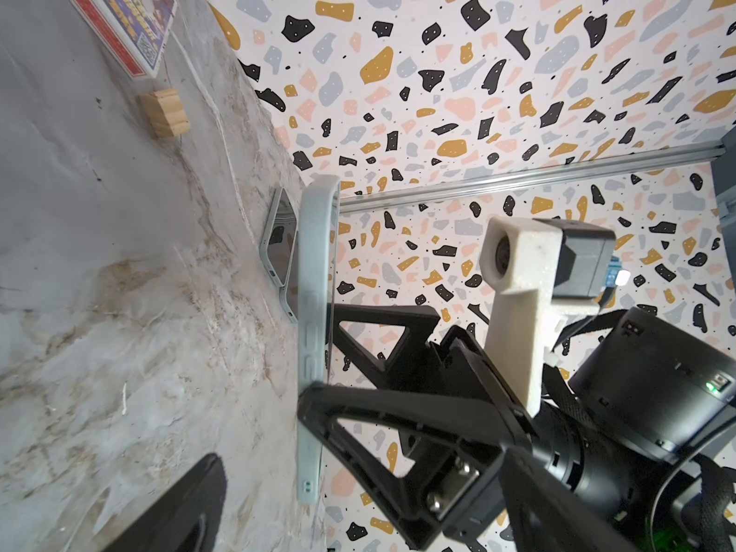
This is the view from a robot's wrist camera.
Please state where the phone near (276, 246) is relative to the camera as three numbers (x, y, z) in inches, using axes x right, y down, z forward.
(-4.9, -2.5, 17.9)
